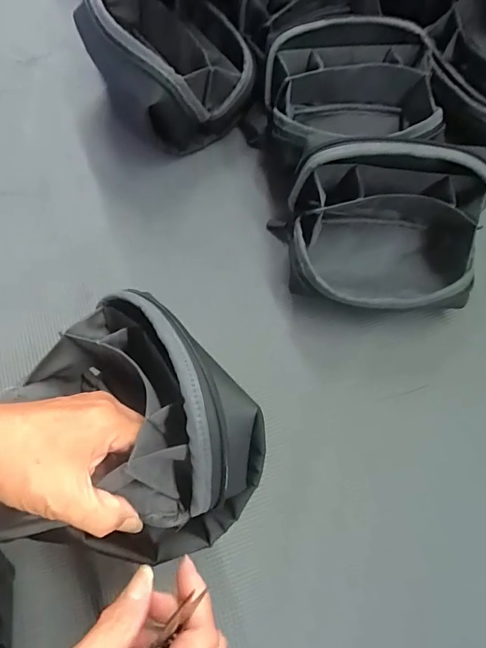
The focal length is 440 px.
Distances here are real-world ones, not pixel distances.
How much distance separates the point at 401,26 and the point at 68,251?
405 millimetres

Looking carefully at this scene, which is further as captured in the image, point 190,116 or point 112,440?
point 190,116

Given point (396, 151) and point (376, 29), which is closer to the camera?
point (396, 151)

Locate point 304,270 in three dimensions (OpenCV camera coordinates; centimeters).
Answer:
(5.3, -4.5, 38.0)

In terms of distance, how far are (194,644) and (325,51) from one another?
1.653 ft

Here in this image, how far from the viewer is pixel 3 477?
20.4 cm

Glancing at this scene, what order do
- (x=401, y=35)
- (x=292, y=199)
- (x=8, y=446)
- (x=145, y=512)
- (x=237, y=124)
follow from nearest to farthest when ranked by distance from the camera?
(x=8, y=446), (x=145, y=512), (x=292, y=199), (x=401, y=35), (x=237, y=124)

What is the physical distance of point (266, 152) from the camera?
1.696ft

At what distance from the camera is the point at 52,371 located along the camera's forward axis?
308 millimetres

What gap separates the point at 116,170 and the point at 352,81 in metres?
0.27

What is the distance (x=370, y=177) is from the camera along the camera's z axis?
389 mm

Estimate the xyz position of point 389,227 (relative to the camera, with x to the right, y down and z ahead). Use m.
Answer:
(0.139, -0.092, 0.426)

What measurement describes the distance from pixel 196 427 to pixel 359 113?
0.41 meters

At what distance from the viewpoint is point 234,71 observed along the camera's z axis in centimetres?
45.5

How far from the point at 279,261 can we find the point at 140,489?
0.911 ft

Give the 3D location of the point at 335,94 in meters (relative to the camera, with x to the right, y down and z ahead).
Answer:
(0.095, -0.234, 0.461)

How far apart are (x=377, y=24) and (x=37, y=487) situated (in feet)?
1.63

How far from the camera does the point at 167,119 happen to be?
0.45 m

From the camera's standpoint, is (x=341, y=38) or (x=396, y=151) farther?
(x=341, y=38)

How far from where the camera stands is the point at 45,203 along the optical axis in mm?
489

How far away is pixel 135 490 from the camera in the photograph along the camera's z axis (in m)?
0.24

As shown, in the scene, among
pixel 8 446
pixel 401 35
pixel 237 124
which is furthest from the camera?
pixel 237 124

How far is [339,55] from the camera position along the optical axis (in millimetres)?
459
